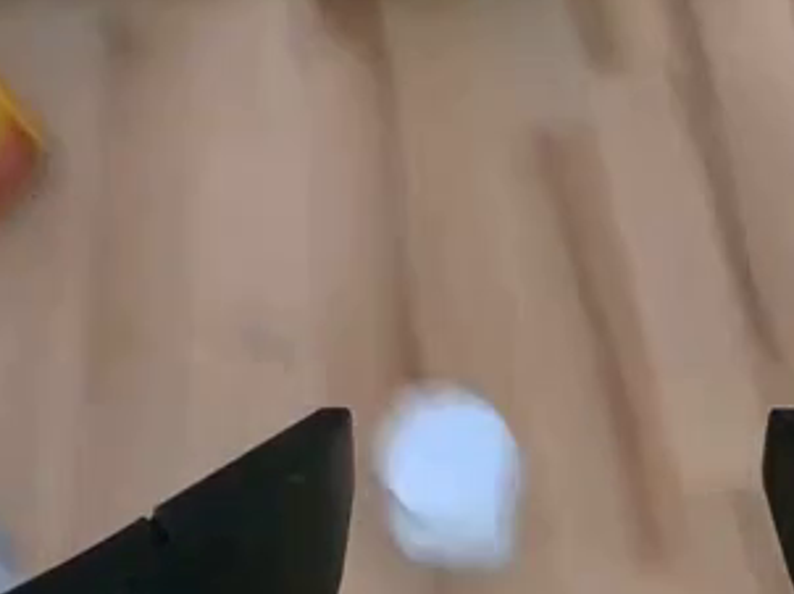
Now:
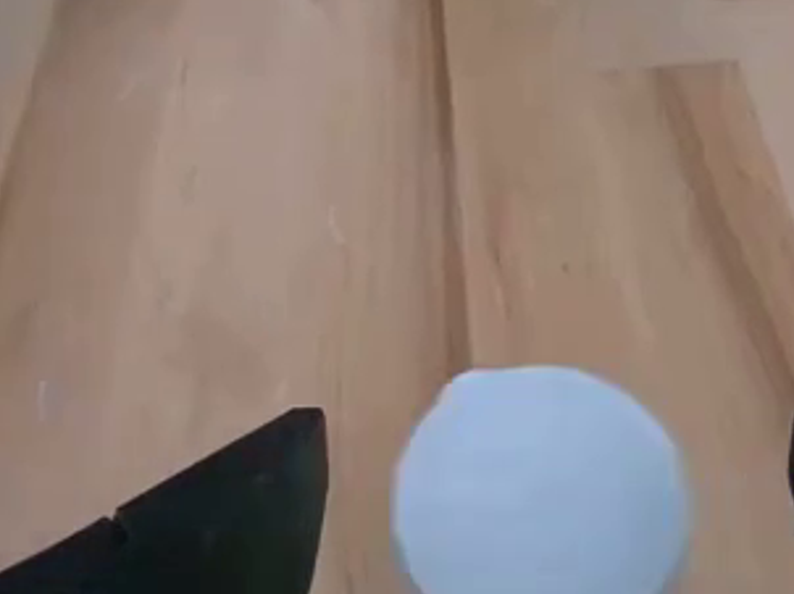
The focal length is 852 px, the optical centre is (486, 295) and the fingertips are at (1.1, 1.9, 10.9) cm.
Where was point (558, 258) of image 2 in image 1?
[472, 281]
